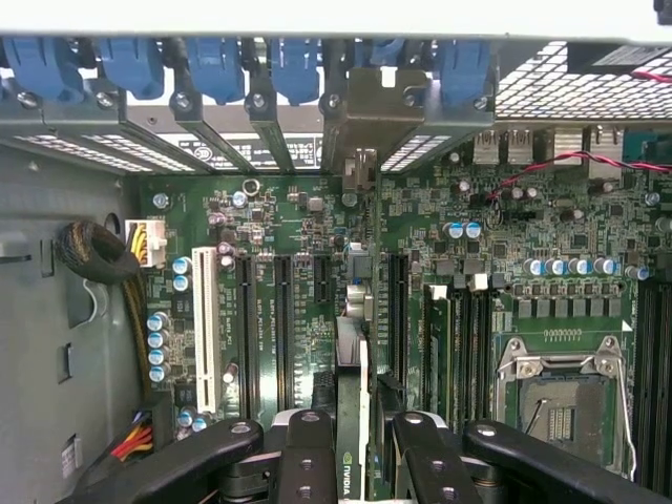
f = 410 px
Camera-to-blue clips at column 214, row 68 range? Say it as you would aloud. Ten centimetres
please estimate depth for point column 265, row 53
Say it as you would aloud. Eleven centimetres
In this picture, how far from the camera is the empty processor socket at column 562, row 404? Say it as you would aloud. Twenty-three centimetres
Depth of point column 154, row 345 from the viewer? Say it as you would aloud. Twenty-two centimetres
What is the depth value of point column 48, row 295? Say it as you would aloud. Fifteen centimetres
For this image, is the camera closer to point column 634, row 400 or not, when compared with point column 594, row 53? No
